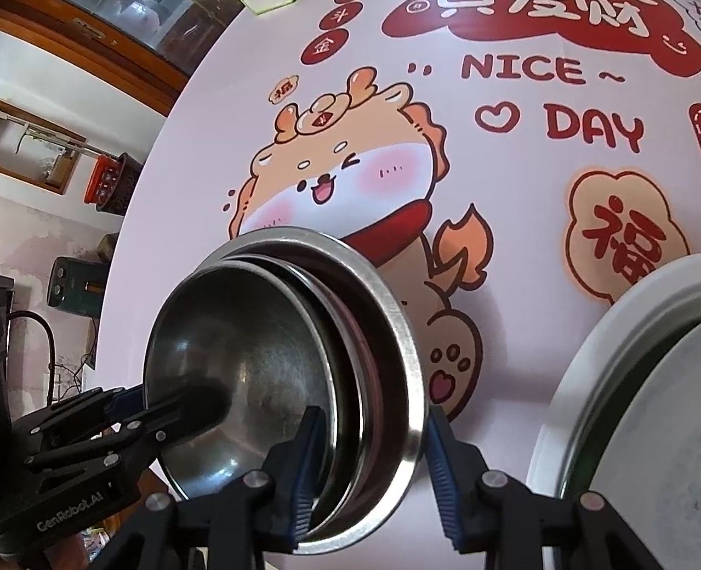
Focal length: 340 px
Find the depth of the spot at (x=404, y=197). (in millimetres)
200 mm
From the camera, how far is the spot at (x=484, y=430), in millimetres?
146 mm
What's the camera's distance to the spot at (x=586, y=479), in millimetres?
101 mm
What's the straight distance from the spot at (x=389, y=243) over to the spot at (x=632, y=271), in millimetres?
141 mm
Can you see whether the spot at (x=456, y=320) or the spot at (x=389, y=243) is farther from the camera?
the spot at (x=389, y=243)
